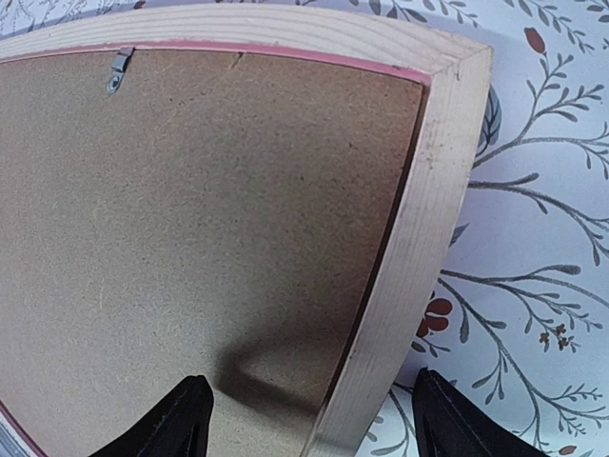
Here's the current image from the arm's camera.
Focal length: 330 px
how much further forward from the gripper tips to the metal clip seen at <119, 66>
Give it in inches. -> 2.3 inches
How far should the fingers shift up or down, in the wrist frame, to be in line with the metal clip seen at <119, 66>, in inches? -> 4.0 inches up
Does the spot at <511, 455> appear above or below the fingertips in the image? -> below
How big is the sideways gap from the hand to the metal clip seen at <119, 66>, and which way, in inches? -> 2.9 inches left
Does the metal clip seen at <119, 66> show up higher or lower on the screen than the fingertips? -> higher
